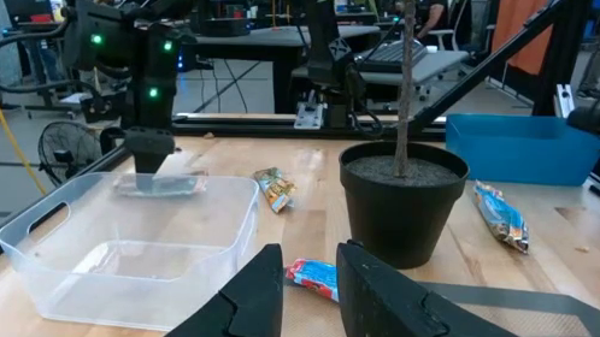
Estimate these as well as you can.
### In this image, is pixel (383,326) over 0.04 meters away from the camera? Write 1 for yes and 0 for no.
1

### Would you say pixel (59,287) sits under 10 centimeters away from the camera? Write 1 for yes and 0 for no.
0

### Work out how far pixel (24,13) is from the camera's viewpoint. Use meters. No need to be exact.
3.36 meters.

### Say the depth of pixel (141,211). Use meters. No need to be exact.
Roughly 0.45 meters.

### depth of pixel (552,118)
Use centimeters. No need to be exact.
Maybe 66 centimeters.

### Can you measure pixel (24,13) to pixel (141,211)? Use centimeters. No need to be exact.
Roughly 397 centimeters in a straight line.

